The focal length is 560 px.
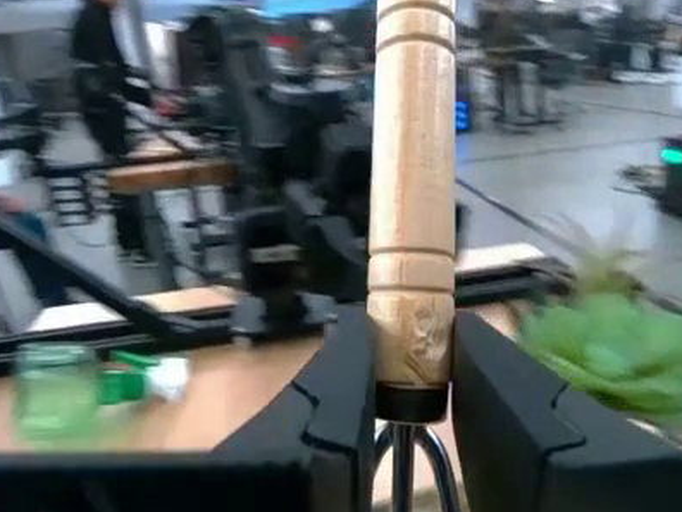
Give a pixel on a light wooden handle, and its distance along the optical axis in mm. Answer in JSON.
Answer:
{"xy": [414, 143], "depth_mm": 104}

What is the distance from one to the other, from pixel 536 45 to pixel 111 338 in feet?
17.437

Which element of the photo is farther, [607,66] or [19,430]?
[607,66]

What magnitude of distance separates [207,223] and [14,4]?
2.248m

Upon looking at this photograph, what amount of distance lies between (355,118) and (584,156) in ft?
15.293

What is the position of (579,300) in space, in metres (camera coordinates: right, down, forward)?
(0.149, 0.028, 0.343)

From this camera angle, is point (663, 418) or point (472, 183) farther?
point (472, 183)

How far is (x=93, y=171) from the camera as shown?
1888mm

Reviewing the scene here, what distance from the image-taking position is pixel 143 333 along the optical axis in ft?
2.211

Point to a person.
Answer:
[99, 40]

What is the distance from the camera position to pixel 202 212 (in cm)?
312.5

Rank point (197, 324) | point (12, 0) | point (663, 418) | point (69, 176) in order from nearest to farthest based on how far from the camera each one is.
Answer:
point (663, 418) < point (197, 324) < point (69, 176) < point (12, 0)

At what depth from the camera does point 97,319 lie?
0.735 m

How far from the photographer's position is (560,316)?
1.095ft

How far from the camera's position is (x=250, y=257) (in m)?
0.396

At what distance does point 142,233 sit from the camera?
1988 millimetres

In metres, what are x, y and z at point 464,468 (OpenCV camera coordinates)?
(0.020, 0.035, 0.092)

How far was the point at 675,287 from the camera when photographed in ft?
8.367

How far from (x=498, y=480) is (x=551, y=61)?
18.693 ft
